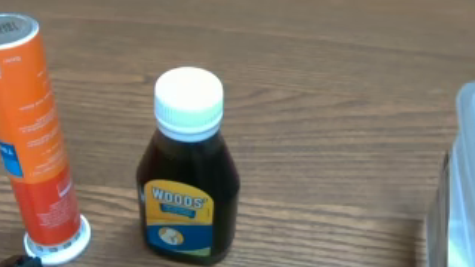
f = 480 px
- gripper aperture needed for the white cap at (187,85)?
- 1.1 inches
